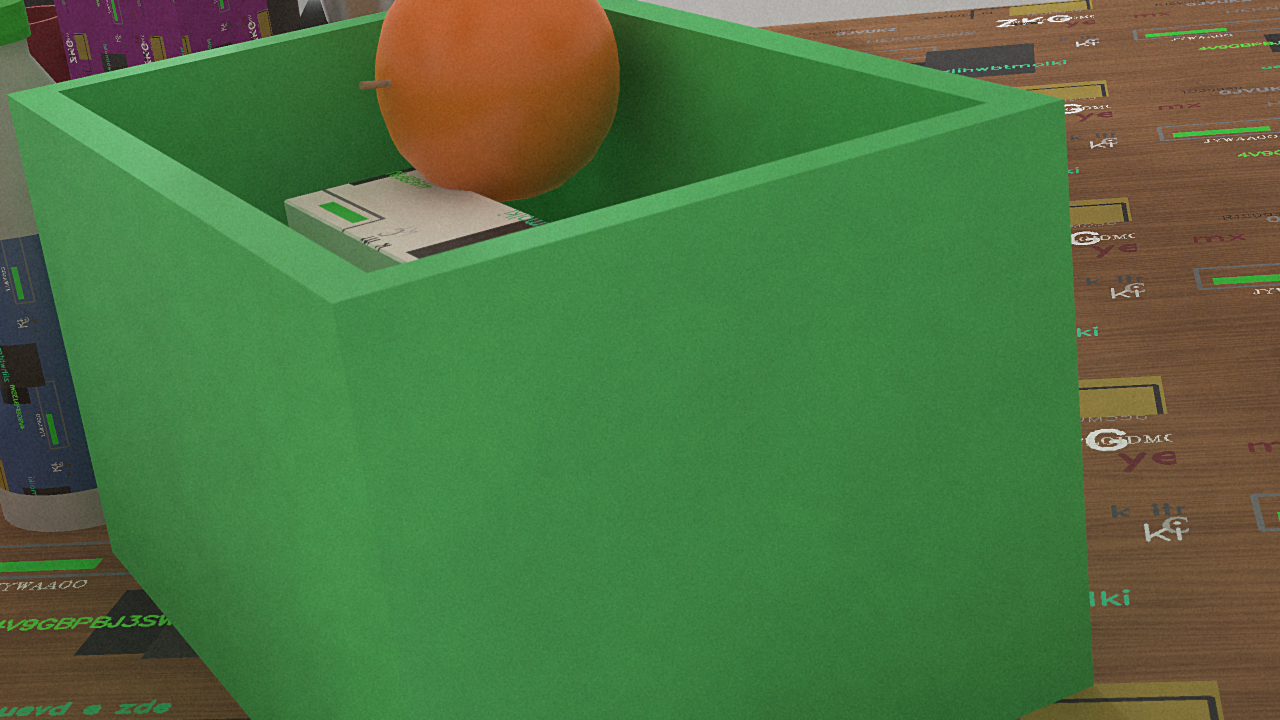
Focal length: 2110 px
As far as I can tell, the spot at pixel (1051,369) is 556 mm from the camera.
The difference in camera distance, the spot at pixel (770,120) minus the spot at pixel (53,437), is -133 mm.
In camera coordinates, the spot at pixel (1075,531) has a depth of 575 mm.
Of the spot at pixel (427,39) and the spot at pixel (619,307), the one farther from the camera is the spot at pixel (427,39).
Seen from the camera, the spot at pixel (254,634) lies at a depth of 600 mm.
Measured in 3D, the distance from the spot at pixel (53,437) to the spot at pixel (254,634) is 207 mm.
